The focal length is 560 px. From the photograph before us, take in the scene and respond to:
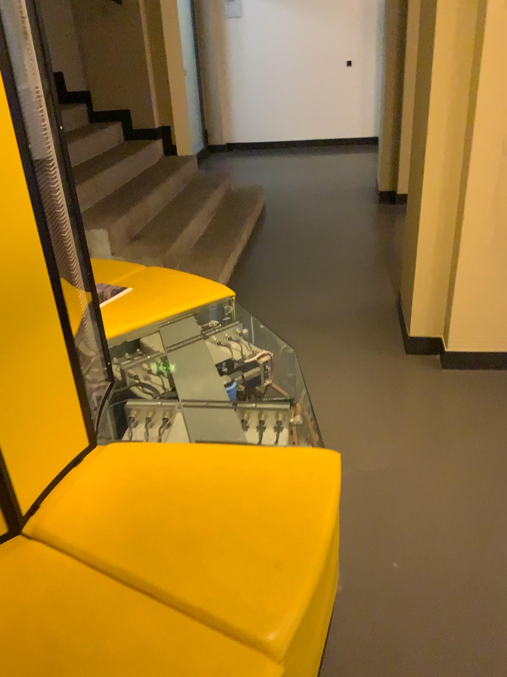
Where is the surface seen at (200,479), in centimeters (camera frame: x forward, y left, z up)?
(122, 11, -32)

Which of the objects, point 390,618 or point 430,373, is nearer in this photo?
point 390,618

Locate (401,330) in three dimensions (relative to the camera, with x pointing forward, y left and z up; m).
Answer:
(2.69, -0.71, 0.00)

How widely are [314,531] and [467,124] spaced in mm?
1640

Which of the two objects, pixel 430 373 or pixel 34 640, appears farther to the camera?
pixel 430 373

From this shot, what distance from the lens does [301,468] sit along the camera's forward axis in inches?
48.3

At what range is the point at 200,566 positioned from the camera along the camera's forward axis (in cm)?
102

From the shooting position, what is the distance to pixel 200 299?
2.13m

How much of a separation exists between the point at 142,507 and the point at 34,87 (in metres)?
0.88

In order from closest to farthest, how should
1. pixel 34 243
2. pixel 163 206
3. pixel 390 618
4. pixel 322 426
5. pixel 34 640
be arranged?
1. pixel 34 640
2. pixel 34 243
3. pixel 390 618
4. pixel 322 426
5. pixel 163 206

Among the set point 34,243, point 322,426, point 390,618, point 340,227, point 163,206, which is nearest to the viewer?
point 34,243

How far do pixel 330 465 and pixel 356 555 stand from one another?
0.55 metres

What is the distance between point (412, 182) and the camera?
237 cm

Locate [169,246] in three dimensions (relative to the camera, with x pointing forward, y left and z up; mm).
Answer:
(3531, 524, 534)

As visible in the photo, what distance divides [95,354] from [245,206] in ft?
11.0

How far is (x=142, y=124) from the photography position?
16.0 feet

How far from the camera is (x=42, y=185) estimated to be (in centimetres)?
115

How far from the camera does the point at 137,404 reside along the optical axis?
1602mm

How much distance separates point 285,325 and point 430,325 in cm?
76

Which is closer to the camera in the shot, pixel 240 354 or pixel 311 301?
pixel 240 354

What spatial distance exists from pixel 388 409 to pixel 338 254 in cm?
181

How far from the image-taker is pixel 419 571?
158 cm

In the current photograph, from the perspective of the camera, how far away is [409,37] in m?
4.30
